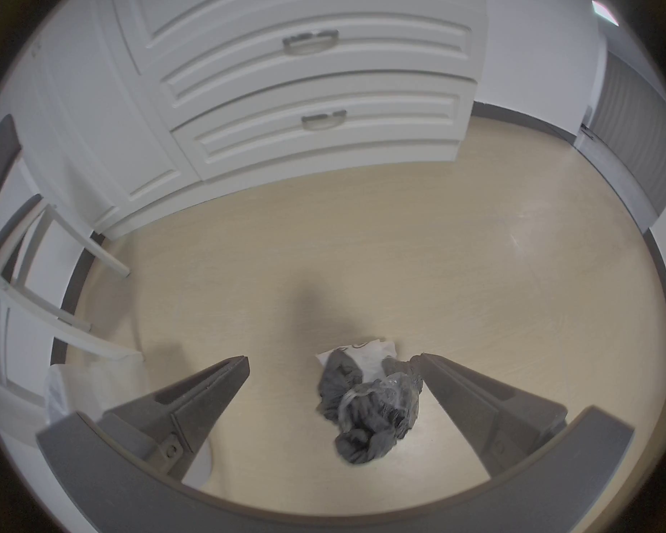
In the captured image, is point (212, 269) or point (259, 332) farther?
point (212, 269)

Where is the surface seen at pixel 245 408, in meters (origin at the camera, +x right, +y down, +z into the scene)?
(-0.143, 0.231, 0.243)

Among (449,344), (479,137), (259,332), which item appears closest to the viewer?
(449,344)

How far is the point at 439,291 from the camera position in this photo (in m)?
0.30

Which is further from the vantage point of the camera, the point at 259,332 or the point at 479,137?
the point at 479,137

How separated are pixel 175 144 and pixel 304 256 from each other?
48.8 cm

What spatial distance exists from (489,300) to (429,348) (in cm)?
15.1

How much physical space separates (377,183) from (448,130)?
264 millimetres

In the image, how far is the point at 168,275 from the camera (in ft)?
1.36

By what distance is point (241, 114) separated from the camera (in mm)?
340

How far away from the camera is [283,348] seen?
0.29 meters

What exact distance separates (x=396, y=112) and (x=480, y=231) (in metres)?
0.35

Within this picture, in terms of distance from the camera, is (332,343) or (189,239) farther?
(189,239)

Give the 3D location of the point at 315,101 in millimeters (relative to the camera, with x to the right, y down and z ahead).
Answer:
(-39, -377, 341)

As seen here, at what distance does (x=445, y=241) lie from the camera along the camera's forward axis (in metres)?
0.35

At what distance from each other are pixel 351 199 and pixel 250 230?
266 mm

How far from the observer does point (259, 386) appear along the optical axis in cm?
26.0

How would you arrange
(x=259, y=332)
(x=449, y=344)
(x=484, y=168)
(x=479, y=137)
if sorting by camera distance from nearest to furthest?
(x=449, y=344) < (x=259, y=332) < (x=484, y=168) < (x=479, y=137)

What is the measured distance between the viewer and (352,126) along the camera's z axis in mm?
401

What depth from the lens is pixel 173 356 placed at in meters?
0.30

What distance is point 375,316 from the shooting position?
0.30 meters

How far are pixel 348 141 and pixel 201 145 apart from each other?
40.0 cm

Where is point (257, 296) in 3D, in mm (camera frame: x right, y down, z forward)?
(-146, 58, 347)
